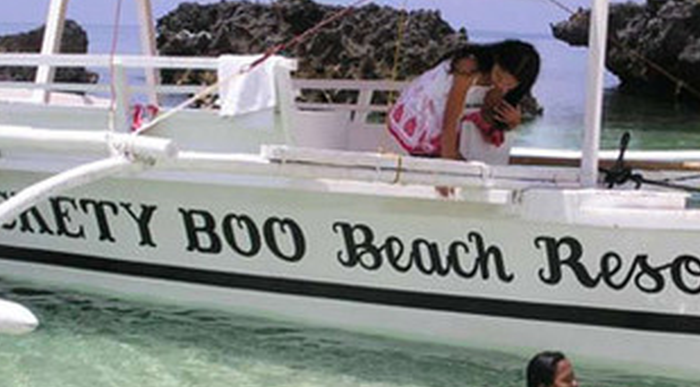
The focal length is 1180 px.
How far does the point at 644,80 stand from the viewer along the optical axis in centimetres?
4325

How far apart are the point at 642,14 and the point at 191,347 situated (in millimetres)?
33325

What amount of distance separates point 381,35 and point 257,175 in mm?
24322

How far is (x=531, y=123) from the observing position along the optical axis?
36605mm

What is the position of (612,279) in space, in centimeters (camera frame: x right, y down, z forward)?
(153, 50, 683)

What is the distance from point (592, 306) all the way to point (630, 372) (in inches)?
20.2

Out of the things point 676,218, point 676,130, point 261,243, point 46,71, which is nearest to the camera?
point 676,218

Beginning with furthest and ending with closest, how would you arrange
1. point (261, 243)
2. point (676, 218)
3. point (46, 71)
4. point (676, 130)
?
point (676, 130) > point (46, 71) > point (261, 243) > point (676, 218)

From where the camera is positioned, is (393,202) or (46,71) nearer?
(393,202)

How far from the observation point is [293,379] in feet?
23.9

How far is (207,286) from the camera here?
8.18 meters

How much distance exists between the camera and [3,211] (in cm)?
599

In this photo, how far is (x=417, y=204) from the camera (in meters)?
7.17

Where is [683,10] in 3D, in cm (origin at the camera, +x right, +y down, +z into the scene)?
(1056, -582, 3695)

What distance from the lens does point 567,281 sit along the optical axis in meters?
6.96

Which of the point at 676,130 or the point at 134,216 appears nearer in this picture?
the point at 134,216

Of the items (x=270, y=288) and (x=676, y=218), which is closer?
(x=676, y=218)

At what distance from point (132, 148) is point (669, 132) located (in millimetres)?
26744

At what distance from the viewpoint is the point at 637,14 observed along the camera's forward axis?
128 feet

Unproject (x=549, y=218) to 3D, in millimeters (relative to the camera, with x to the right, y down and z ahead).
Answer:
(1159, 145, 6827)

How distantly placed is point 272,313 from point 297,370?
0.61 meters

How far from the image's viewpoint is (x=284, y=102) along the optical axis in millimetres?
7382

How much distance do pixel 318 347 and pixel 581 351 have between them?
1781 mm
